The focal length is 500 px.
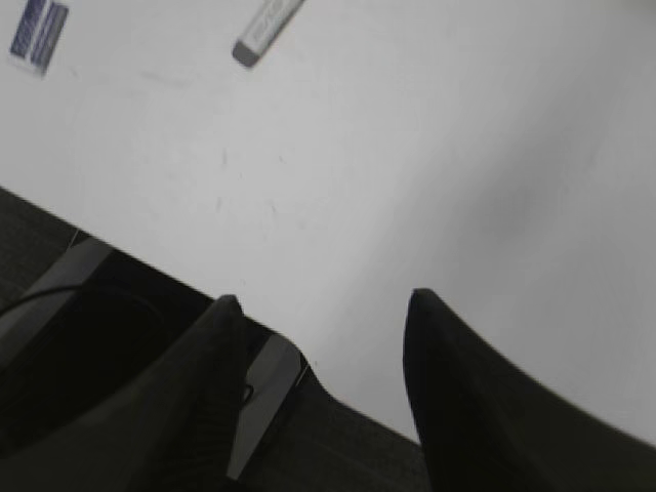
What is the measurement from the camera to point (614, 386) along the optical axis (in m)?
0.348

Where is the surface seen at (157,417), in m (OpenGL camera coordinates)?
(-0.024, -0.027, -0.071)

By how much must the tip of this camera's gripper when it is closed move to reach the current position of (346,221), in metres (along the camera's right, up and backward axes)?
(0.012, 0.029, -0.217)

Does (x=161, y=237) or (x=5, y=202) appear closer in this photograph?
(x=161, y=237)

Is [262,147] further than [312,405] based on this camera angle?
No

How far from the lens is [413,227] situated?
33.7 centimetres

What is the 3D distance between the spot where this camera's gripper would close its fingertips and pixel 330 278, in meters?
0.224

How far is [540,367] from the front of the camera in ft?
1.142

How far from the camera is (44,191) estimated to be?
34.6 cm

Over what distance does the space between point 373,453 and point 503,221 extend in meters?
0.966

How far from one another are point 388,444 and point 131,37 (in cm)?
105.4

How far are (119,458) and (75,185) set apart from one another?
0.324 m

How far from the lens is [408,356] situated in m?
0.116

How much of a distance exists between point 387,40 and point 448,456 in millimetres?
280

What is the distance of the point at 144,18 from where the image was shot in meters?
0.324

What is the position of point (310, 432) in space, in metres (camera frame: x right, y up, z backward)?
(-0.046, -0.464, -1.146)

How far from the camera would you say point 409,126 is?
1.072ft

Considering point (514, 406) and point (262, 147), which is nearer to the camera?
point (514, 406)

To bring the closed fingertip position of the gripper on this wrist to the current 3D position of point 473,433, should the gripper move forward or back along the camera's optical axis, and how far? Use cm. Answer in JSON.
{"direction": "back", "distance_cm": 4.6}

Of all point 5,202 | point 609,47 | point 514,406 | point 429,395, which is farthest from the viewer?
point 5,202

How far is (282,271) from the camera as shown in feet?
1.136

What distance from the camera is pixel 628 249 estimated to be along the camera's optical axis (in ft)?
1.090

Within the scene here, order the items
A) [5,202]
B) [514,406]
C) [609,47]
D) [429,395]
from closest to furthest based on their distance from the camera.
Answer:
1. [514,406]
2. [429,395]
3. [609,47]
4. [5,202]

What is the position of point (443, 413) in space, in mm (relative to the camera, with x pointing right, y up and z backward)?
(20, -34, -92)

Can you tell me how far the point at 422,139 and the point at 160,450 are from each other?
0.289 m

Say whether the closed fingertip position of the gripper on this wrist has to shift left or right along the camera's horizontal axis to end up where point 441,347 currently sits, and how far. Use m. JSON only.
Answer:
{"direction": "right", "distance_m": 0.021}

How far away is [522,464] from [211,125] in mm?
306
